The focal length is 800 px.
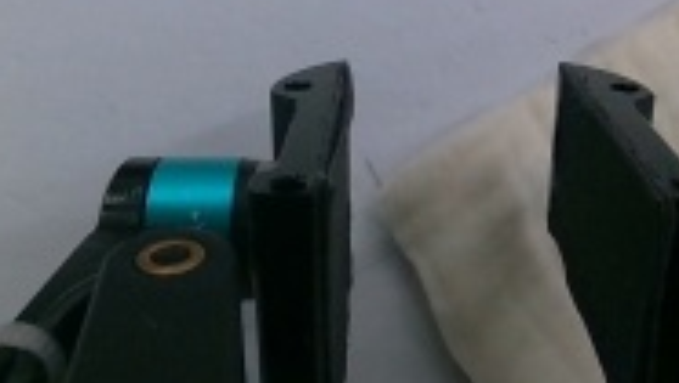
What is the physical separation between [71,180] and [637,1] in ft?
0.335

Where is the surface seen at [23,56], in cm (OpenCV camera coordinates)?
(-4.9, -2.1, 12.3)

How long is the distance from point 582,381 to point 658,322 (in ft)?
0.140

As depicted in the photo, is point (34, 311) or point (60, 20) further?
point (60, 20)

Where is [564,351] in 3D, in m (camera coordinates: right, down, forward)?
(0.032, 0.022, 0.114)

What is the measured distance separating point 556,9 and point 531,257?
48mm

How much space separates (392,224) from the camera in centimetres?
11.9

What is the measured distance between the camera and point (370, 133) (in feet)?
0.408

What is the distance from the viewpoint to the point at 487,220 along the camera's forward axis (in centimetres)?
12.0

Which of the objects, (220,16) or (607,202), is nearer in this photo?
(607,202)

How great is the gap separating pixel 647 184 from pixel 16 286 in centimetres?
8.2

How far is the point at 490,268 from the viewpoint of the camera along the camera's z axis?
0.118 m

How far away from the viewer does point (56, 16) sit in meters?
0.127

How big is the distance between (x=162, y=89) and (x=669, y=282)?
0.081 metres

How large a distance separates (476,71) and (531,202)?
24 millimetres

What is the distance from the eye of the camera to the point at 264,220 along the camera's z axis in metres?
0.072

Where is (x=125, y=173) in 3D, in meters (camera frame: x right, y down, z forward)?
(-0.022, -0.002, 0.084)

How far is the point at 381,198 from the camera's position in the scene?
12.0cm

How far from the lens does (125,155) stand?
119 millimetres

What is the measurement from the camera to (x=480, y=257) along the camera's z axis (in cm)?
11.8
